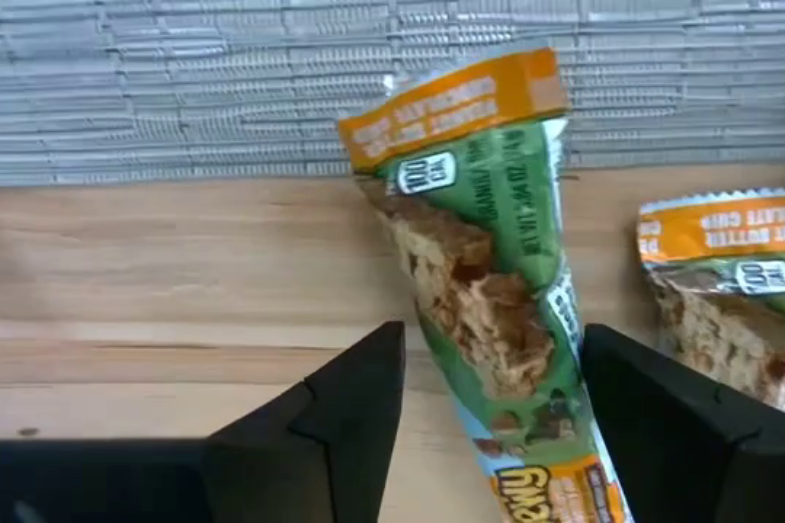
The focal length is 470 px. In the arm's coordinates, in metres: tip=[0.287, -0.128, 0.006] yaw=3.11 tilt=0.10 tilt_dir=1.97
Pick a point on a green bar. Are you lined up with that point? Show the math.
Green bar: pixel (490, 327)
Going straight down, the gripper lands at: (502, 347)
Offset right in the picture ≈ -0.004 m
Offset up in the picture ≈ 0.015 m
Picture right, in the arm's axes = (cos(yaw), sin(yaw)) = (cos(3.11), sin(3.11)) = (-1.000, 0.032)
Picture up, in the arm's axes = (-sin(yaw), cos(yaw)) = (-0.032, -1.000)
Move = offset right × picture right + offset up × picture up = -0.004 × (-1.000, 0.032) + 0.015 × (-0.032, -1.000) = (0.004, -0.015) m
New position = tip + move = (0.287, -0.128) + (0.004, -0.015) = (0.291, -0.143) m
Length of the move = √(0.004² + (-0.015)²) = 0.016 m
Lined up (within 0.02 m)? 0.016 < 0.02, so yes
